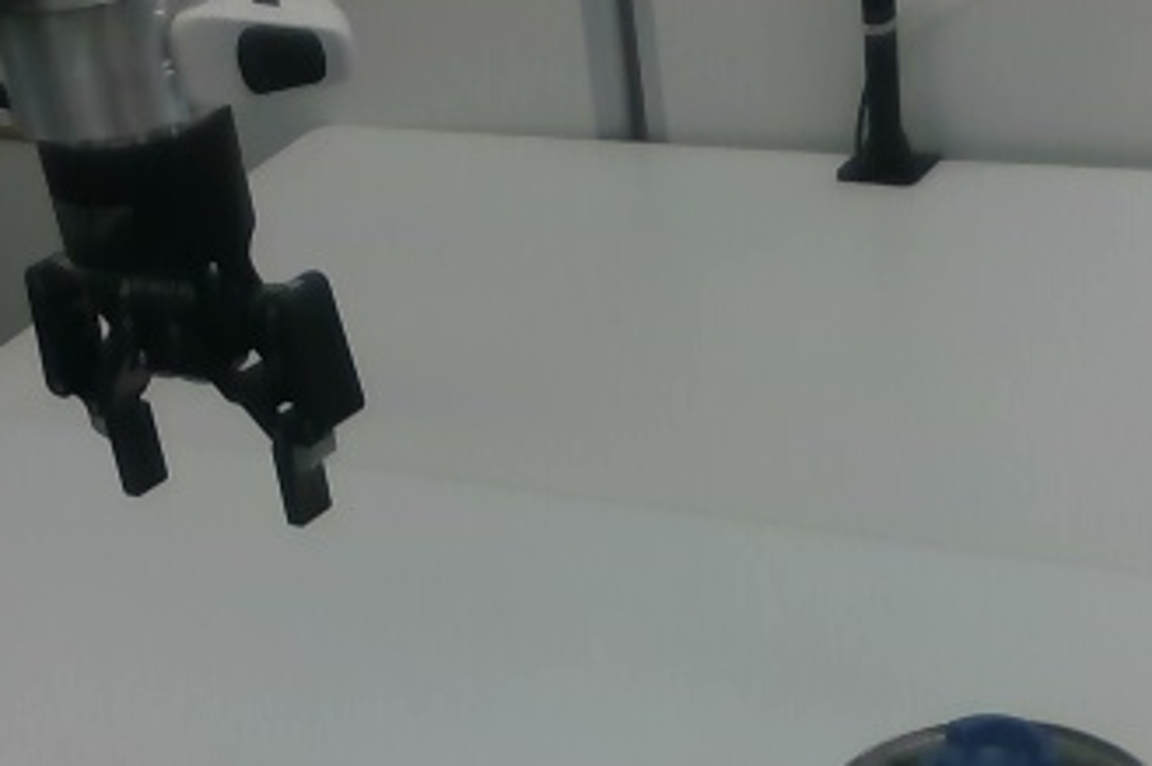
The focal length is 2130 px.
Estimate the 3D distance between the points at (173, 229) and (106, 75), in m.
0.063
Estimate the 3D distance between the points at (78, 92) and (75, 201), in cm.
4.8
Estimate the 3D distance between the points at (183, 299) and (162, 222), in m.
0.041
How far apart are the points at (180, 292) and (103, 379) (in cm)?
6.5
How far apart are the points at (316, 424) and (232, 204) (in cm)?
9.0
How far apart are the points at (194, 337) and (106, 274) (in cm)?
4.1
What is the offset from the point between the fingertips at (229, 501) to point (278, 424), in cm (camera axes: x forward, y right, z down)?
-5.8, 2.9, -2.7
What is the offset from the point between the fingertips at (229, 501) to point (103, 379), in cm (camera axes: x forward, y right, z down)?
-2.1, -4.9, -4.9
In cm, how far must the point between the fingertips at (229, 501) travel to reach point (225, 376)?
7.8
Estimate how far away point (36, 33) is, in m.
0.761
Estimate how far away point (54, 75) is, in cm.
76.7
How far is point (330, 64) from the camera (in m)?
0.793
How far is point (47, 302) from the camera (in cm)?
87.8
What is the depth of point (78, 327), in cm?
88.9
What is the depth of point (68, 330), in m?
0.885
